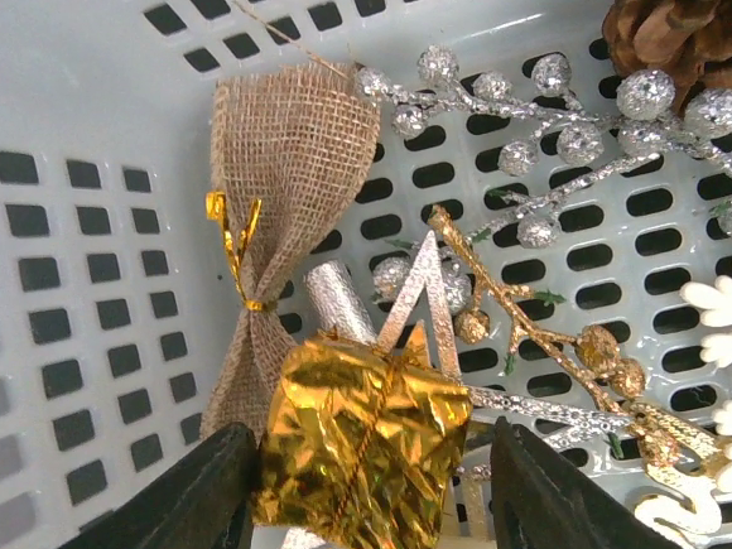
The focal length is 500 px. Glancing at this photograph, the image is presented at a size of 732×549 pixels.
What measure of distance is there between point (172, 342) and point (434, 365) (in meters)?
0.06

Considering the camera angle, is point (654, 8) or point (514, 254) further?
point (514, 254)

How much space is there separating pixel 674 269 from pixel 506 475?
0.07 metres

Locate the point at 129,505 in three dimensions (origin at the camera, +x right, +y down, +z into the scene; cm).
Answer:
(-3.0, 2.9, 6.2)

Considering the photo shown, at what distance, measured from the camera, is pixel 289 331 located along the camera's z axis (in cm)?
13.1

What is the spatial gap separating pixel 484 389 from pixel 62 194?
10.0 centimetres

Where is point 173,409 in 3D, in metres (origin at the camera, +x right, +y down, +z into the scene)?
(-0.046, 0.032, 0.118)

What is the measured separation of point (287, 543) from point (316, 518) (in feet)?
0.17

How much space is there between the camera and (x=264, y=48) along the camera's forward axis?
0.12 meters

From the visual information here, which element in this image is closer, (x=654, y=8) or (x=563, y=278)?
(x=654, y=8)

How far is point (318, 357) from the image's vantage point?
9.4cm

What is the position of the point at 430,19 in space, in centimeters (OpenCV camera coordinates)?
(1.5, -6.0, 11.5)

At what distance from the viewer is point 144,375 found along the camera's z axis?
11.3 centimetres

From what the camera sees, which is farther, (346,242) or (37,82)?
(346,242)

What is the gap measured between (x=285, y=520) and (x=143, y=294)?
0.06 m

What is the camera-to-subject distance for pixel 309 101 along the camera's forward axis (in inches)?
4.60

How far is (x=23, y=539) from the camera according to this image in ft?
0.28

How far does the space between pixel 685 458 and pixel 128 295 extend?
0.13m

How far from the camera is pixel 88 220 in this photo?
0.353 feet

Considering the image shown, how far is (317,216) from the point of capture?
11.6cm

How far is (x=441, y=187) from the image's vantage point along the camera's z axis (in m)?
0.12
